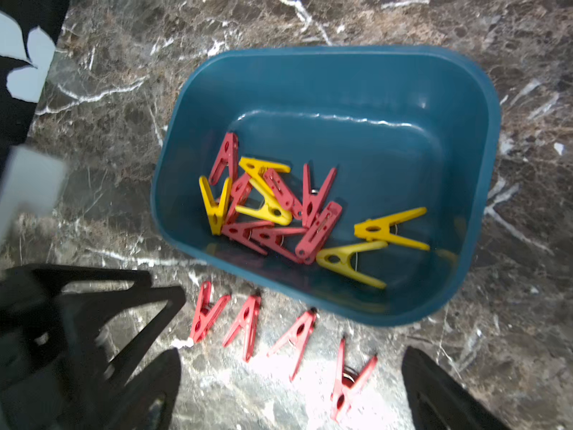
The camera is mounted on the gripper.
Do you know how wide the shallow teal-blue plastic storage box at (391, 114) is? (in millimeters) 163
Tell me the actual length of the shallow teal-blue plastic storage box at (391, 114). (in millimeters) 245
Give me the range from the camera to the yellow clothespin at (343, 253). (in millimeters) 199
